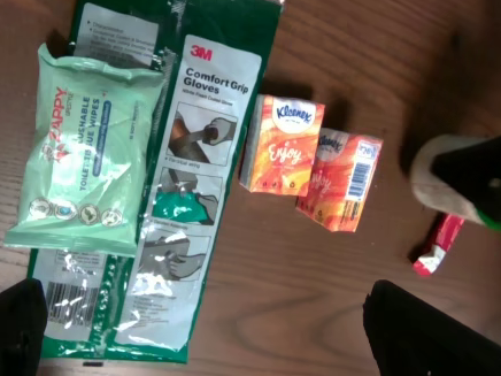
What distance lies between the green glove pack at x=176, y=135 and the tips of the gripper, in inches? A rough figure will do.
7 in
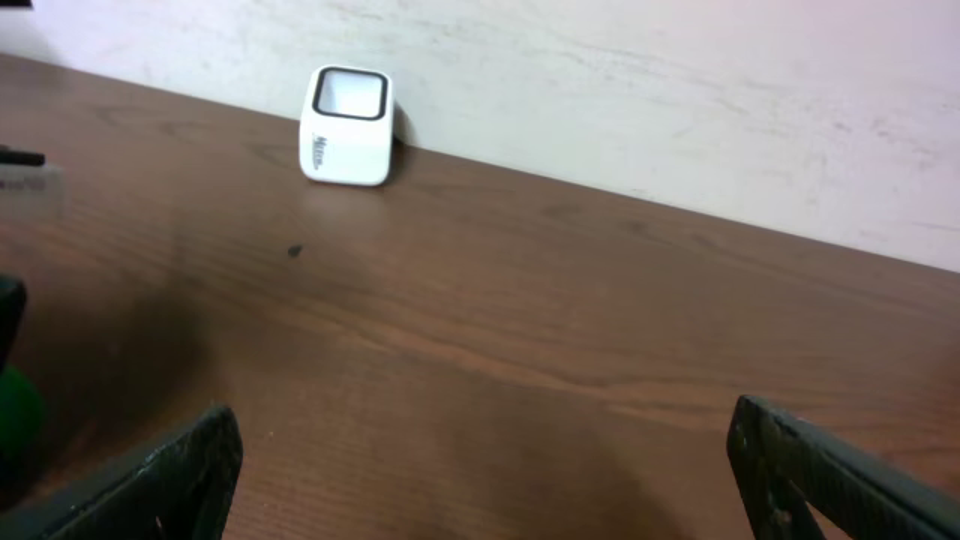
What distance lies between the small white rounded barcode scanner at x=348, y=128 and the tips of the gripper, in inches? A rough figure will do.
17 in
